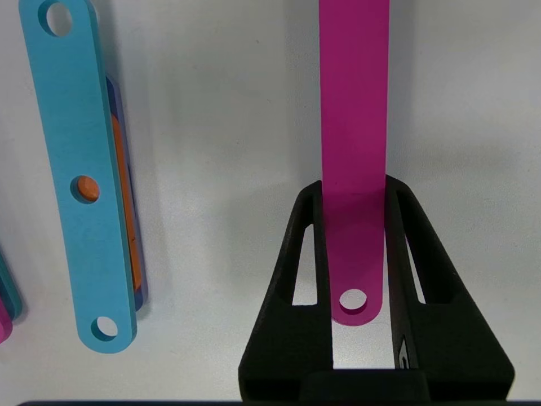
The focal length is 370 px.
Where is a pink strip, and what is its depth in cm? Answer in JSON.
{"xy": [352, 18], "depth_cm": 9.9}
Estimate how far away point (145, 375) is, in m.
0.147
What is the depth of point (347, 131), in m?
0.109
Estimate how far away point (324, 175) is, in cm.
11.4
